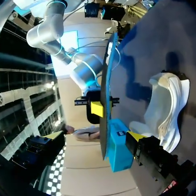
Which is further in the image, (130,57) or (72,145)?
(72,145)

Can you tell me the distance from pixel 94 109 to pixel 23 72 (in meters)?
5.521

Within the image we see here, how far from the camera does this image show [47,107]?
5915 mm

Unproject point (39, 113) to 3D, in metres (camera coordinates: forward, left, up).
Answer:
(5.011, 4.078, -1.058)

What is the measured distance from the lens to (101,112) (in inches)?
6.39

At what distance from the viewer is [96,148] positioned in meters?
2.173

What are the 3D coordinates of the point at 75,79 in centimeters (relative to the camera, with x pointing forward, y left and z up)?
(37.2, 9.9, 8.5)

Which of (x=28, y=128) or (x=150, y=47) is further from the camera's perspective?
(x=28, y=128)

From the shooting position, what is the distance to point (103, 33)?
182.6 cm

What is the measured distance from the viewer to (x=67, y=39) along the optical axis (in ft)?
4.528

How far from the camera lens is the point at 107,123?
0.124 metres

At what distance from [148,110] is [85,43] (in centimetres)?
221.1

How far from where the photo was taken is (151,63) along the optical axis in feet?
0.944

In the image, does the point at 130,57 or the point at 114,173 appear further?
the point at 114,173

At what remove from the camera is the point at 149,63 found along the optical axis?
304mm

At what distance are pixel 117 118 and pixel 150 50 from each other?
64.6 cm

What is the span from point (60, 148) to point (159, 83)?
0.673 feet

